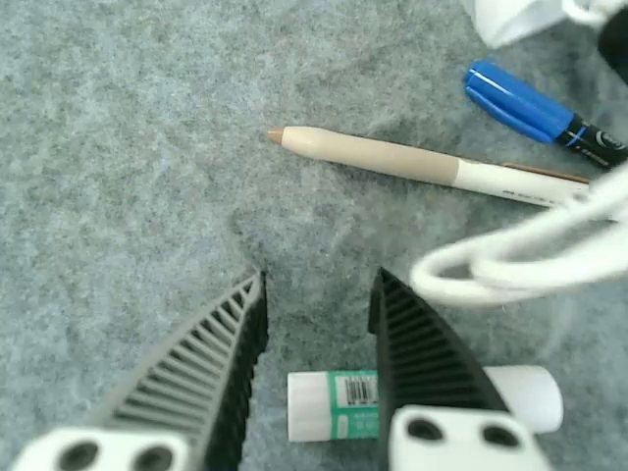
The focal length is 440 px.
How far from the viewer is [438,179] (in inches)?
6.58

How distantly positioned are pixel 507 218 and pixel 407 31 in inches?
3.42

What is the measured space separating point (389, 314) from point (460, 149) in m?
0.09

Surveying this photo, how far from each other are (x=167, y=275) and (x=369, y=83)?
11.0 centimetres

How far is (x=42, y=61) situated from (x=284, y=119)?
102 millimetres

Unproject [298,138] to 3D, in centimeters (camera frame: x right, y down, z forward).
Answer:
(-0.6, -3.8, 16.8)

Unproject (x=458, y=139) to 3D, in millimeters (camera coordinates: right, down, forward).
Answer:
(58, -40, 178)

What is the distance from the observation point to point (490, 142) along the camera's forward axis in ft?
0.58

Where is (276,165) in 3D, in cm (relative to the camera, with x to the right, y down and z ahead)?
(-1.5, -2.9, 17.4)

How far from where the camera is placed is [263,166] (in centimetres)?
17.4

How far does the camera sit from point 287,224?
17.1 cm

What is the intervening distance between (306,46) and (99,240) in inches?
4.45

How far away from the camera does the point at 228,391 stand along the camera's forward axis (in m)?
0.09

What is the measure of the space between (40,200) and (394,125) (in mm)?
142

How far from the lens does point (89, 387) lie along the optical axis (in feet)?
0.53

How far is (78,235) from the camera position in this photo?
0.559 feet

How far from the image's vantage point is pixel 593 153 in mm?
168

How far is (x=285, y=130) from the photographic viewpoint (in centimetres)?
17.1
